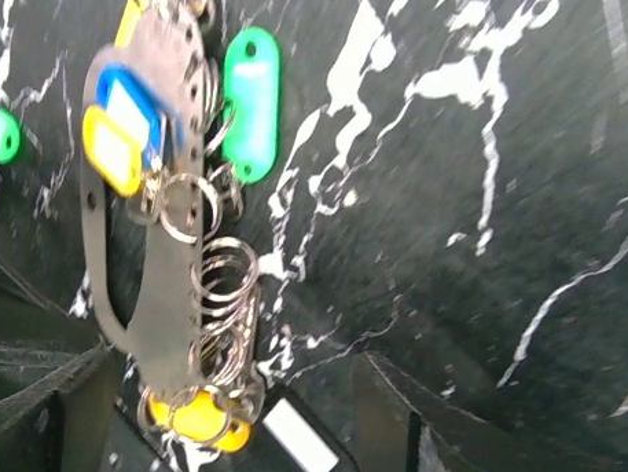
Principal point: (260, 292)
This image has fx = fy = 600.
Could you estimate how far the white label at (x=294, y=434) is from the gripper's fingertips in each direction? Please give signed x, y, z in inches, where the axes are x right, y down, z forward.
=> 0.8, 1.3, 2.7
